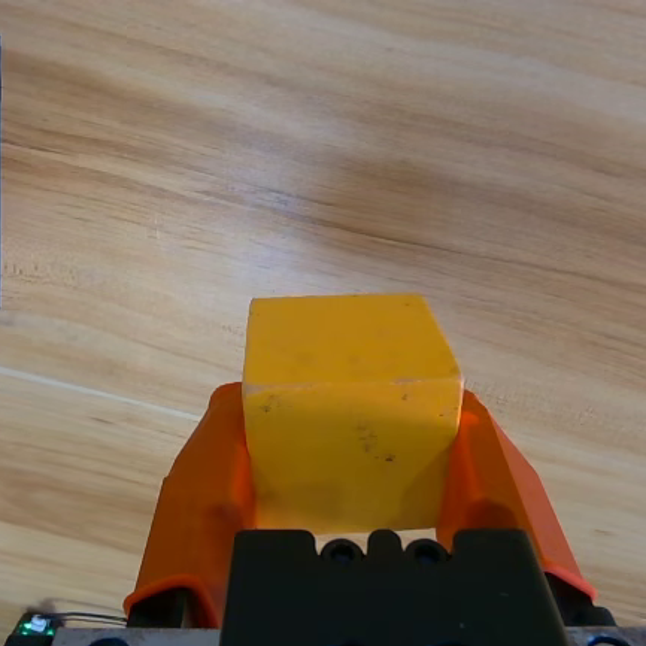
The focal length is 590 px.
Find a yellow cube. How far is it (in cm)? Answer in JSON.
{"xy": [352, 387], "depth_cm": 11.7}
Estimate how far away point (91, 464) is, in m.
0.274
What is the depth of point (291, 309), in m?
0.141
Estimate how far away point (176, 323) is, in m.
0.238
